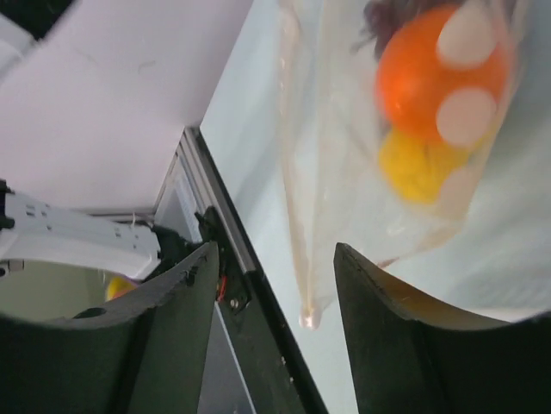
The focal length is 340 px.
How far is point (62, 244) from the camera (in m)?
0.384
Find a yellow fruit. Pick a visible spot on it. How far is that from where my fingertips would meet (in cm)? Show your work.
Where the fingertips would meet: at (271, 245), depth ≈ 14.9 cm
Yellow fruit: at (417, 164), depth ≈ 23.0 cm
Ahead = object depth - fingertip depth = 23.0 - 14.9 = 8.1 cm
Right of the fingertips ≈ 10.0 cm
Down from the fingertips ≈ -4.6 cm
Total distance = √(ahead² + right² + down²) = √(8.1² + 10.0² + (-4.6)²) = 13.7 cm
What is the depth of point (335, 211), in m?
0.410
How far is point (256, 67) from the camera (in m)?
0.538
